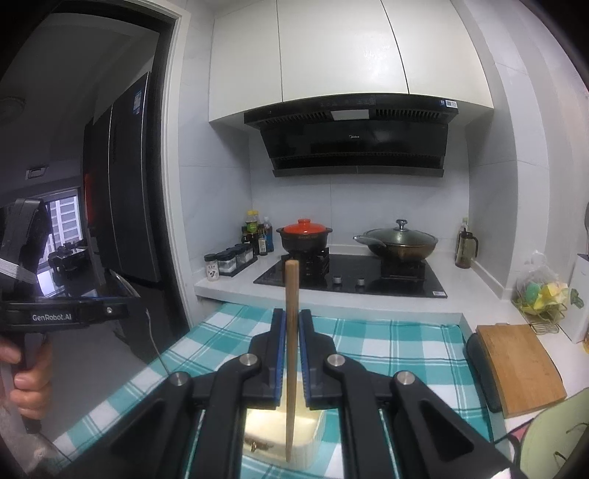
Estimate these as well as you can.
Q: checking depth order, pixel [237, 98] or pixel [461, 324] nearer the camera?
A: Pixel [461, 324]
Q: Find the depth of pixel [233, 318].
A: 744 mm
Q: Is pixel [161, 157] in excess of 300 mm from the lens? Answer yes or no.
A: Yes
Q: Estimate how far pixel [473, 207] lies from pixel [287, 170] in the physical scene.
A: 997 mm
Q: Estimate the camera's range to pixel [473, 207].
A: 840 mm
